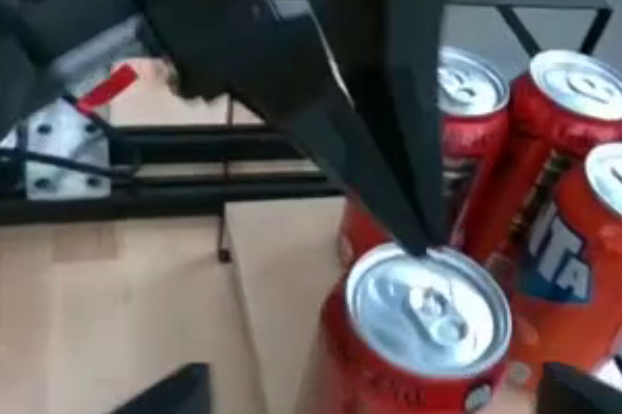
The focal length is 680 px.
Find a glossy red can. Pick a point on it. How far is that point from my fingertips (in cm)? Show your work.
Where the fingertips would meet: pixel (388, 395), depth ≈ 10.9 cm
Glossy red can: pixel (404, 396), depth ≈ 20.4 cm
Forward = object depth - fingertip depth = 20.4 - 10.9 = 9.5 cm
Right of the fingertips ≈ 1.4 cm
Down from the fingertips ≈ 1.6 cm
Total distance = sqrt(forward^2 + right^2 + down^2) = sqrt(9.5^2 + 1.4^2 + 1.6^2) = 9.7 cm
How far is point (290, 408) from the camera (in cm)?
32.2
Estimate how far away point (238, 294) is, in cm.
37.9
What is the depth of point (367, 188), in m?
0.16
